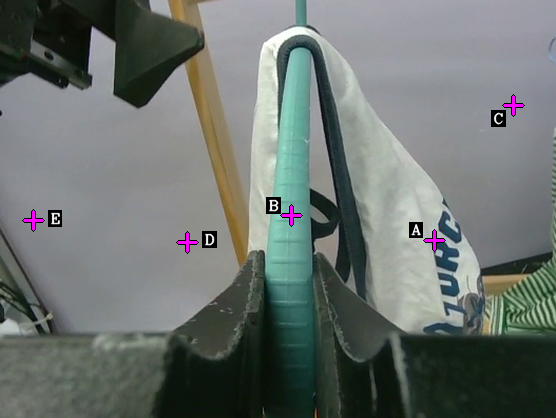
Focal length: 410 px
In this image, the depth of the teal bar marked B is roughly 0.126 m.
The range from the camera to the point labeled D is 0.739 m.
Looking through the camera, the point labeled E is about 0.693 m away.
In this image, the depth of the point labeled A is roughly 0.232 m.
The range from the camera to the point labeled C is 0.695 m.
